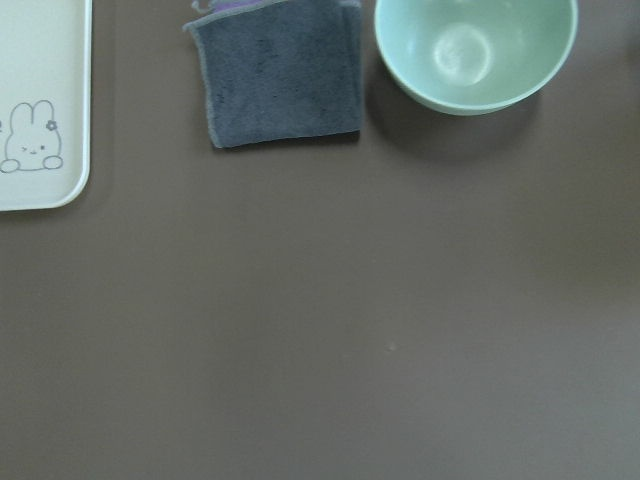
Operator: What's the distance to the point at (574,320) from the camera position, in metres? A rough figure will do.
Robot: 0.34
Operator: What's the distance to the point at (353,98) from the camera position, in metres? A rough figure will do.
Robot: 0.36
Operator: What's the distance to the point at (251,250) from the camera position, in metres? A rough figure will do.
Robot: 0.37
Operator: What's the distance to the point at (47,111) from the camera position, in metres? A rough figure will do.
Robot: 0.41
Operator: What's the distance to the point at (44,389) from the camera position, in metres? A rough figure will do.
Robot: 0.38
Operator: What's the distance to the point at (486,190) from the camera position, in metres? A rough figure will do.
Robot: 0.36
